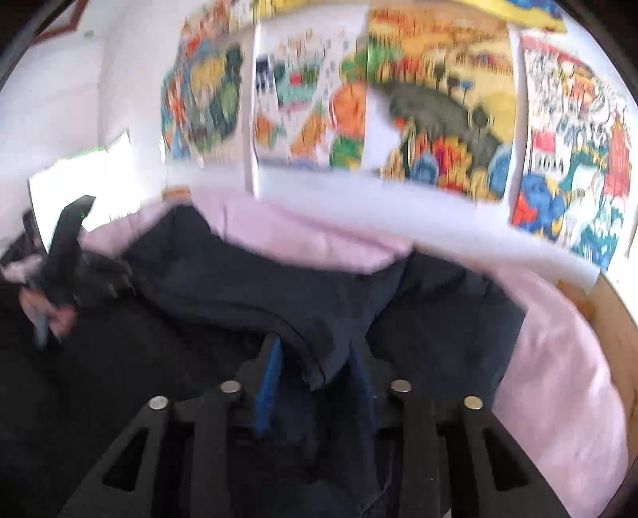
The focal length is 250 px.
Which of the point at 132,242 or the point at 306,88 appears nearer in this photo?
the point at 132,242

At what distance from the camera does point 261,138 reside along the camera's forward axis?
18.73 inches

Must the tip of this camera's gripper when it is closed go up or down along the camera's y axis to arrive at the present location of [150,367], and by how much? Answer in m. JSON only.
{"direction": "down", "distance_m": 0.023}

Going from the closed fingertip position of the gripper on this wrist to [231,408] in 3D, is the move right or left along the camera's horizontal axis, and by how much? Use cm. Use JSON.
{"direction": "left", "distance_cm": 2.7}

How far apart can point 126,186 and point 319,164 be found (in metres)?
1.408

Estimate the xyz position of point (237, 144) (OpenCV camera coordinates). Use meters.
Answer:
(-0.195, -0.334, 0.523)

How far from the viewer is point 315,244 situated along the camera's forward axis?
1.132 feet

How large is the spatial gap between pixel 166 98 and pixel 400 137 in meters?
0.847

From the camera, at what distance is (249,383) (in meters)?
0.076

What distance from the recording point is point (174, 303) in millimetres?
175

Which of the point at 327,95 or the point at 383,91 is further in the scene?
the point at 327,95

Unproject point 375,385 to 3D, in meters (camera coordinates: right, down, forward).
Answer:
(0.020, 0.037, 0.076)

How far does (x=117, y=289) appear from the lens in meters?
0.177

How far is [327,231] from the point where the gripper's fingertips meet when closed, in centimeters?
26.7

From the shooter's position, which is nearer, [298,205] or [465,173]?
[465,173]

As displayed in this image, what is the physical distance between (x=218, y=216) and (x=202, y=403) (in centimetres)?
36.2

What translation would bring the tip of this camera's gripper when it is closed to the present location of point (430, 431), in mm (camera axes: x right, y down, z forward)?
(30, 5, -78)

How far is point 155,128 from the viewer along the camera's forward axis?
70.2 cm

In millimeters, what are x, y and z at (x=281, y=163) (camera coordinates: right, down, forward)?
(-75, -248, 487)

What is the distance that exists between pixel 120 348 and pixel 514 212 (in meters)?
0.521

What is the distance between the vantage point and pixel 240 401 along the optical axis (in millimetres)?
67

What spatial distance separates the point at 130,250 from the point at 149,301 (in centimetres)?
14.8

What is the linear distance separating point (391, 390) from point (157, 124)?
110.9cm

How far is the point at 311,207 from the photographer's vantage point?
0.500m

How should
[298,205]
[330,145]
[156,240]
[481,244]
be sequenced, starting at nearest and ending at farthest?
[156,240] → [481,244] → [330,145] → [298,205]

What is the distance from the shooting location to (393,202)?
0.409m

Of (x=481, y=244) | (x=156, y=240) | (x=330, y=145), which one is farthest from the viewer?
(x=330, y=145)
